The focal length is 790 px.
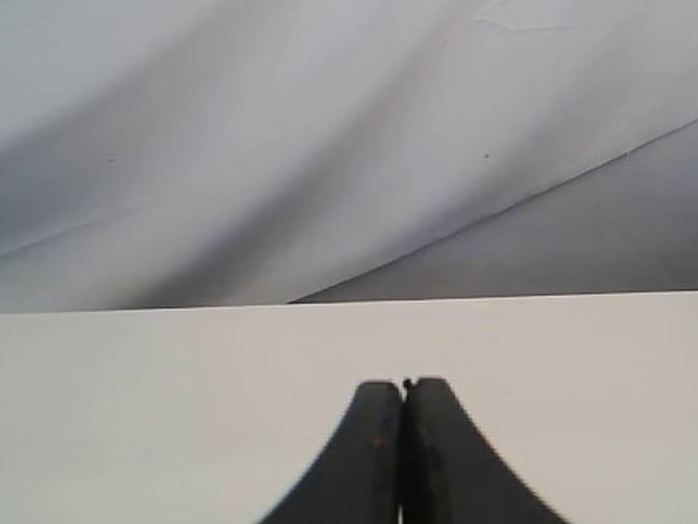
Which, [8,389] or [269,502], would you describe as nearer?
[269,502]

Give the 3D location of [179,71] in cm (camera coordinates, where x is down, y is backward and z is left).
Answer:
(-20.8, -87.9, 18.4)

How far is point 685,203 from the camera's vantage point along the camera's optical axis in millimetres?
953

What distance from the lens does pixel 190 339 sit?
655 millimetres

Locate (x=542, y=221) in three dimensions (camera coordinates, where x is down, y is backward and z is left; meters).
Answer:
(-0.050, -0.956, -0.237)

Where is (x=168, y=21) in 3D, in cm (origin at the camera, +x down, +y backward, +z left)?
(-25.8, -86.6, 19.3)

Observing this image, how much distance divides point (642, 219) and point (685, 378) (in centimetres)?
43.5

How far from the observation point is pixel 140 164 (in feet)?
2.989

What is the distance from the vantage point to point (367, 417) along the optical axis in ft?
0.335

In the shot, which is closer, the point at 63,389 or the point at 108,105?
the point at 63,389

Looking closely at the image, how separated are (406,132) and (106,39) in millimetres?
339

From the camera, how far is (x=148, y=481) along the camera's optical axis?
0.485 metres

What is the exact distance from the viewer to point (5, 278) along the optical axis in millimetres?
958

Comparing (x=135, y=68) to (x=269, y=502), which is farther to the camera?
(x=135, y=68)

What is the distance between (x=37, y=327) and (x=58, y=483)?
0.231 m

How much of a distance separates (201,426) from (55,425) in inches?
3.88

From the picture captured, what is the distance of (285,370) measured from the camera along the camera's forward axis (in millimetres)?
601

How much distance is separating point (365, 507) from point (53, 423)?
20.36 inches

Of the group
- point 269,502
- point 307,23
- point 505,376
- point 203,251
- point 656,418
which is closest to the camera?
point 269,502

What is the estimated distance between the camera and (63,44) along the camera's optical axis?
87.5 centimetres

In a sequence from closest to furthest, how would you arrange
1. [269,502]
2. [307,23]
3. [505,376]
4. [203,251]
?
[269,502] → [505,376] → [307,23] → [203,251]

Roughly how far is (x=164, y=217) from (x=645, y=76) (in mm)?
577

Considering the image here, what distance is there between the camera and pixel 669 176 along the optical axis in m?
0.939
